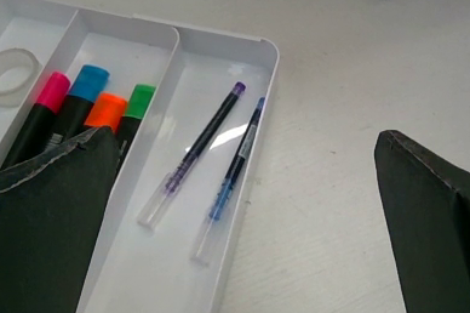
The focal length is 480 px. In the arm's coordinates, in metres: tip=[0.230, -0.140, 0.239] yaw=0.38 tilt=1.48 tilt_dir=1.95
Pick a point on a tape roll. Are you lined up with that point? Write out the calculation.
Tape roll: at (7, 96)
Spot straight below the gripper: (247, 288)
Error right in the picture ≈ -0.205 m
Error up in the picture ≈ 0.144 m
Picture right, in the arm's axes = (cos(yaw), sin(yaw)) = (cos(0.38), sin(0.38)) = (0.929, 0.371)
Picture up, in the arm's axes = (-sin(yaw), cos(yaw)) = (-0.371, 0.929)
Move = error right * picture right + error up * picture up = -0.205 * (0.929, 0.371) + 0.144 * (-0.371, 0.929) = (-0.244, 0.058) m
Target = tip + move = (0.230, -0.140) + (-0.244, 0.058) = (-0.014, -0.082) m
Distance to move = sqrt((-0.244)^2 + 0.058^2) = 0.251 m
Lined up (within 0.02 m)? 0.251 >= 0.02, so no
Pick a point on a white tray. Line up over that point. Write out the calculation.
White tray: at (147, 311)
Spot straight below the gripper: (247, 288)
Error right in the picture ≈ -0.069 m
Error up in the picture ≈ -0.016 m
Picture right, in the arm's axes = (cos(yaw), sin(yaw)) = (cos(0.38), sin(0.38)) = (0.929, 0.371)
Picture up, in the arm's axes = (-sin(yaw), cos(yaw)) = (-0.371, 0.929)
Move = error right * picture right + error up * picture up = -0.069 * (0.929, 0.371) + (-0.016) * (-0.371, 0.929) = (-0.058, -0.040) m
Target = tip + move = (0.230, -0.140) + (-0.058, -0.040) = (0.172, -0.180) m
Distance to move = sqrt((-0.058)^2 + (-0.040)^2) = 0.070 m
Lined up to begin with (within 0.02 m)? 0.070 >= 0.02, so no
